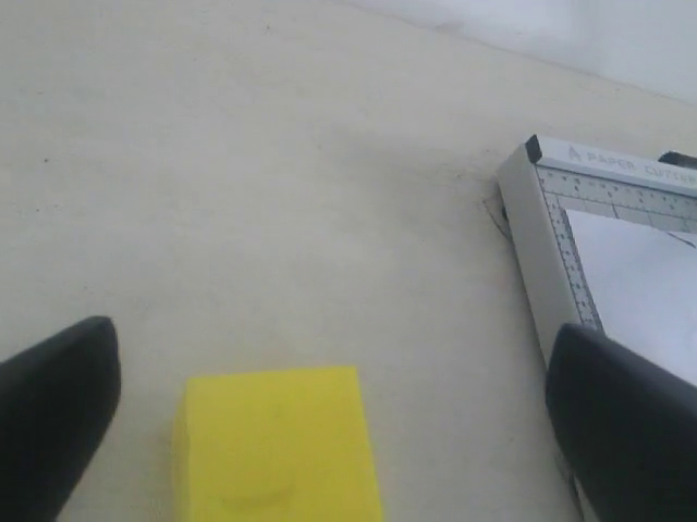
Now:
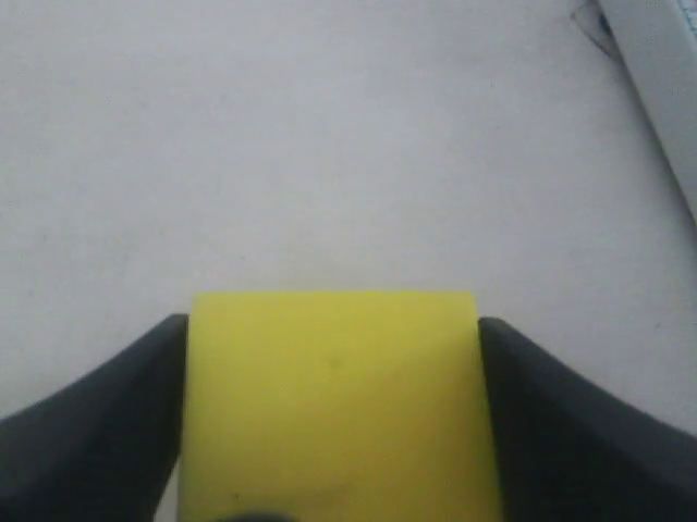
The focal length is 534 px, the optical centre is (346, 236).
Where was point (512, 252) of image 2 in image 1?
[421, 359]
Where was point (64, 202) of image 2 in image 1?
[102, 260]
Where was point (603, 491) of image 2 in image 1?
on the gripper
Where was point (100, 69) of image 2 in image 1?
[146, 163]
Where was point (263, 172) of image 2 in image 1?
[254, 266]
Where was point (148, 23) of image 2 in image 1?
[188, 136]
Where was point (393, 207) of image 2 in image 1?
[344, 310]
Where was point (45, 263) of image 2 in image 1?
[79, 304]
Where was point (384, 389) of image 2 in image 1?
[333, 431]
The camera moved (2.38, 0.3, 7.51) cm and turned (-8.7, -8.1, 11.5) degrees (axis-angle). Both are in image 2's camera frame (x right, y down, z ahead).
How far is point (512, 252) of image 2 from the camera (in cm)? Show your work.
Match in image 1: (421, 359)
Lens distortion: small
Without the rotation = (421, 359) rotated by (8.7, 8.1, -11.5) degrees = (513, 254)
Shift in y = 254 - 252 = 2 px, too small to triangulate
Depth: about 20.0 cm
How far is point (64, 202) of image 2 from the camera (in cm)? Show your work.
Match in image 1: (102, 260)
Lens distortion: small
Without the rotation = (102, 260) rotated by (8.7, 8.1, -11.5) degrees = (189, 218)
Shift in x = 189 - 64 = 125 px
Pixels from centre = 189 - 346 = -157 px
Depth = (focal length * move right - pixels from centre * move ahead) / shift = (534 * 2.38 - (-157) * 7.51) / 125 = (1270.92 - (-1179.07)) / 125 = 2449.99 / 125 = 19.6 cm
